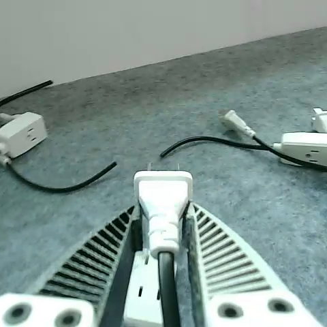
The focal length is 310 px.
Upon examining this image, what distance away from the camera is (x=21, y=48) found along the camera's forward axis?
0.390 m

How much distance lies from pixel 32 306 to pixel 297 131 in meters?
0.346

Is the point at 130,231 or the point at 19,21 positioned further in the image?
the point at 19,21

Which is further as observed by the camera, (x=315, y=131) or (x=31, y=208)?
(x=315, y=131)

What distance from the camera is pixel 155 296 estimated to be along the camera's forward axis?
199 mm

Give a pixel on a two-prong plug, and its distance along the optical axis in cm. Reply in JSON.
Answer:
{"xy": [163, 194], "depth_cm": 12.5}

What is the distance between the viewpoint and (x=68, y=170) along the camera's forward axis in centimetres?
30.8

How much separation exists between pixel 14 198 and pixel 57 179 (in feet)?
0.133

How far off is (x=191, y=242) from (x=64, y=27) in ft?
1.237

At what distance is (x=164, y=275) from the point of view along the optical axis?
11.1cm

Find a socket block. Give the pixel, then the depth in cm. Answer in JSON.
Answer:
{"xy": [142, 299], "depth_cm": 19.7}

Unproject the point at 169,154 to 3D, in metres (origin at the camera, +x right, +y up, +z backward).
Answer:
(0.006, 0.010, -0.326)

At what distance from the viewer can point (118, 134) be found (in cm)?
35.2

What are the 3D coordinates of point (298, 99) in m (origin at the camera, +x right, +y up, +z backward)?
(0.176, 0.084, -0.405)

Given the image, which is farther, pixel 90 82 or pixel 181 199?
pixel 90 82

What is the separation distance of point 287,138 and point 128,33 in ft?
0.878

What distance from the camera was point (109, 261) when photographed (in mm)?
98

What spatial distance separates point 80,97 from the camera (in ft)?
1.361

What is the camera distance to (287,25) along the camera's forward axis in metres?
0.552
